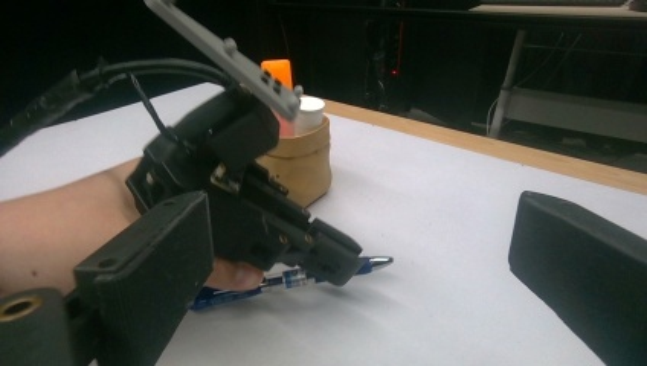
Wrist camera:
farther item, the spot at (316, 302) vs the spot at (386, 105)	the spot at (386, 105)
camera range to the spot at (437, 192)	336 millimeters
depth at the spot at (244, 67)	146 millimeters
depth to the spot at (576, 195)	325 millimeters
the spot at (580, 229) depth estimate	69 millimeters
the spot at (432, 95) depth from viewpoint	1941 millimeters
direct distance the spot at (437, 192)–the spot at (432, 95)	1767 millimeters
